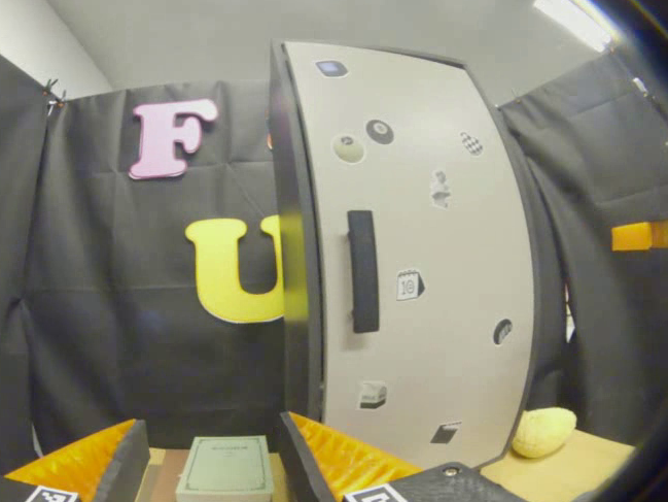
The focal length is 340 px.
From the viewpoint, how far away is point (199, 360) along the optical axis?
79.9 centimetres

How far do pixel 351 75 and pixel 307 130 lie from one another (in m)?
0.171

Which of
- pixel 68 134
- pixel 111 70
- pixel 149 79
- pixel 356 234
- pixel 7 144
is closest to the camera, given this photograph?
pixel 356 234

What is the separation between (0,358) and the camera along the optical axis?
0.475m

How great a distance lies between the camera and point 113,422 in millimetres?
678

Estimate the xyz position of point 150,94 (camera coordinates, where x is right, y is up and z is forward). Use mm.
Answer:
(-626, 689, 962)

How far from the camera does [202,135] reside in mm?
977

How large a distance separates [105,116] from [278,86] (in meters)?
0.805

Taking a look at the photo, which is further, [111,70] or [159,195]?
[111,70]

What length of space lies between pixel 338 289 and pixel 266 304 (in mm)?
504

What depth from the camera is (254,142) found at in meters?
1.018

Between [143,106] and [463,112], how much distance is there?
3.388 ft

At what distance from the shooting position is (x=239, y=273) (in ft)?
2.905

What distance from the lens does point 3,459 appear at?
1.132 ft

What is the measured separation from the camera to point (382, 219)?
0.453 meters

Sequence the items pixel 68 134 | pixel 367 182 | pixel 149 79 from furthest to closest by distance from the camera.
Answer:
pixel 149 79 > pixel 68 134 > pixel 367 182

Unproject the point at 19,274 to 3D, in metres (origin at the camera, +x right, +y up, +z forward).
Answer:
(-0.891, -0.080, 0.621)

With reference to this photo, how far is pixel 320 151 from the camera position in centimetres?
45.1

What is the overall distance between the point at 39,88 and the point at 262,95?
890 mm

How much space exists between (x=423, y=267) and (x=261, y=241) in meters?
0.578

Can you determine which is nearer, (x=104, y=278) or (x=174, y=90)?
(x=104, y=278)

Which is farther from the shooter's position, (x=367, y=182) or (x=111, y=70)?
(x=111, y=70)

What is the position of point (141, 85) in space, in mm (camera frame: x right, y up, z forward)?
(-1504, 1686, 2147)
